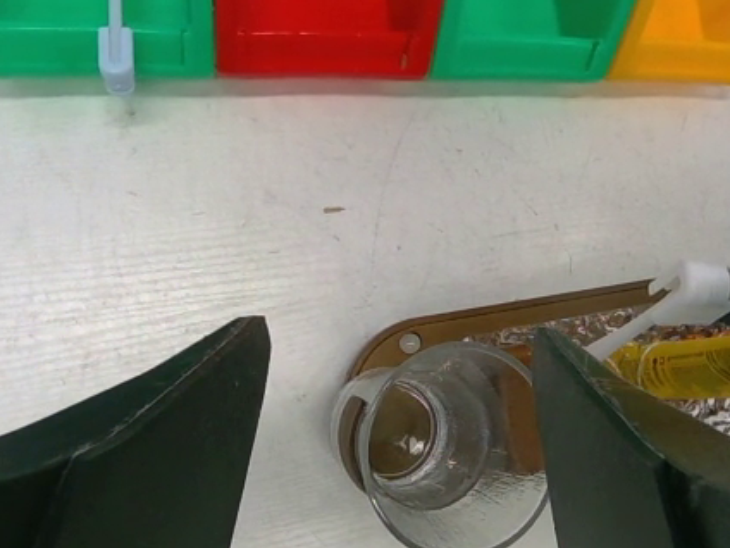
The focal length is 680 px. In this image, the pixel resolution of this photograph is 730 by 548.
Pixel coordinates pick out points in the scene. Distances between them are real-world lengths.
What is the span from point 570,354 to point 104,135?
0.329 meters

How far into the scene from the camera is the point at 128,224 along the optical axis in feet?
1.237

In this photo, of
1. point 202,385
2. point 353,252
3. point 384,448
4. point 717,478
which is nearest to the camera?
point 717,478

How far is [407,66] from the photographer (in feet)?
1.276

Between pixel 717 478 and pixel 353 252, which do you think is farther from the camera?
pixel 353 252

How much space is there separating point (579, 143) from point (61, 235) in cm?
32.1

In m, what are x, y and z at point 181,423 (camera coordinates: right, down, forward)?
(-0.027, 0.022, 0.104)

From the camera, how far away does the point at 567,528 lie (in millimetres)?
114

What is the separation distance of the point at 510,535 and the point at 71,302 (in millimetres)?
250

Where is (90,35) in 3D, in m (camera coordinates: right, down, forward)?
(-0.136, -0.118, 0.343)

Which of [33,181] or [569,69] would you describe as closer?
[33,181]

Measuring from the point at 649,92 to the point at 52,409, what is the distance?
0.426 meters

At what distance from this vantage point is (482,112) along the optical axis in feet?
1.420

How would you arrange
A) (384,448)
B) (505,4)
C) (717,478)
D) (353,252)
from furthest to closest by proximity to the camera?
(505,4), (353,252), (384,448), (717,478)

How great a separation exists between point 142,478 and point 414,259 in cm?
32.7

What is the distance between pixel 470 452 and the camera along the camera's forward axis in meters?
0.320

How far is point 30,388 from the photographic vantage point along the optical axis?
14.05 inches

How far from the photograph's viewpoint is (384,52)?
1.255 feet

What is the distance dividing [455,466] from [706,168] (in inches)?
11.75

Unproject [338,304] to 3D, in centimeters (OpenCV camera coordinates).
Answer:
(-1.5, 1.7, 39.7)

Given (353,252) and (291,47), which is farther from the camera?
(353,252)

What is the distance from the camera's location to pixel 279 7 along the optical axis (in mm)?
406

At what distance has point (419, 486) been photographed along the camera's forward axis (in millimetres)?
328
